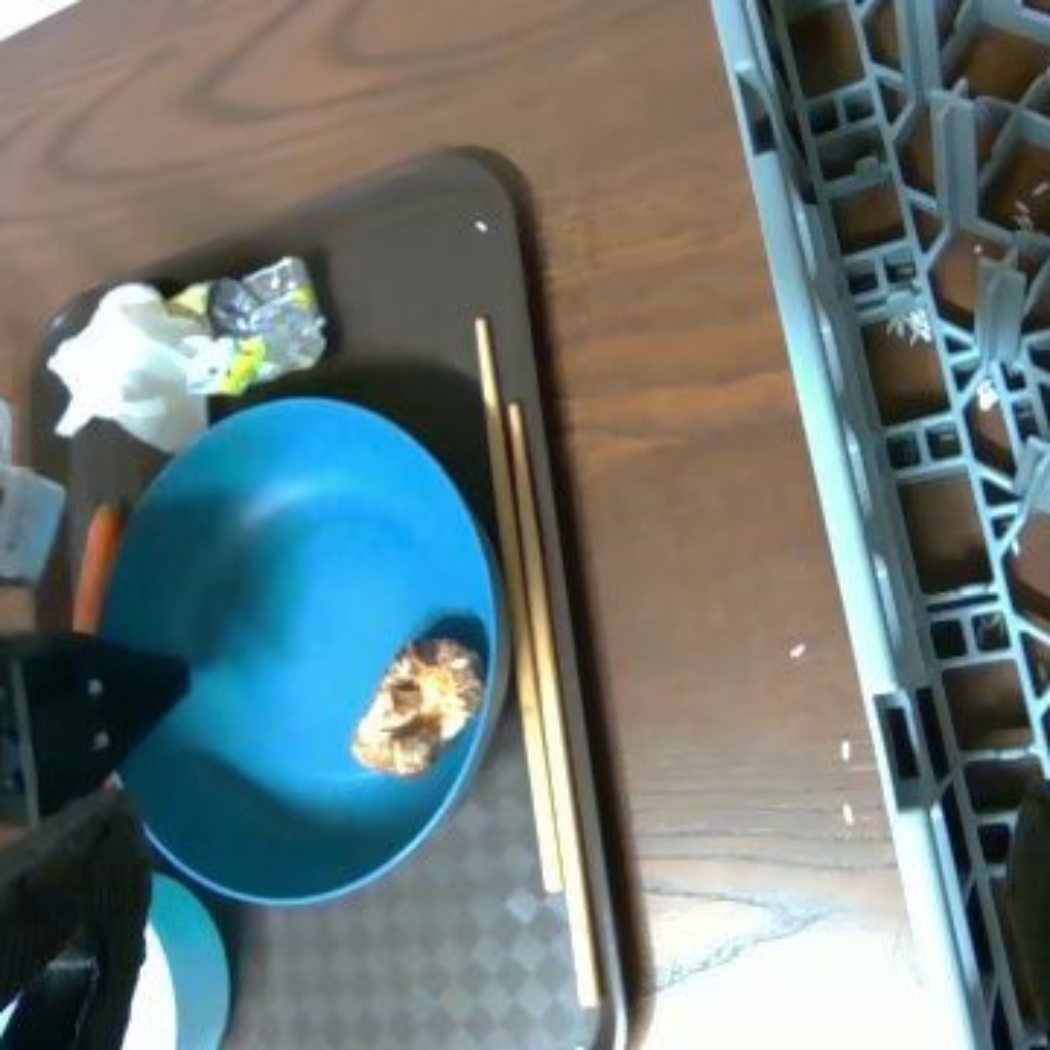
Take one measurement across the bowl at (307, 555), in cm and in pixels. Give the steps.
Physical span: about 20.5 cm
Edges: (276, 404), (336, 896)
Span in the image = sqrt((336 - 276)^2 + (896 - 404)^2) = 496 px
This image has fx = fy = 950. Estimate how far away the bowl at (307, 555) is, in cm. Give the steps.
Distance from the camera = focal length * physical span / span in the image = 950 * 20.5 / 496 = 39.3 cm
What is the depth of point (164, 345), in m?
0.451
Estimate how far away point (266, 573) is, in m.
0.444
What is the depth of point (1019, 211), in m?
0.335
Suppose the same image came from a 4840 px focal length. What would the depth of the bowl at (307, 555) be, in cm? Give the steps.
Distance from the camera = focal length * physical span / span in the image = 4840 * 20.5 / 496 = 200.0 cm
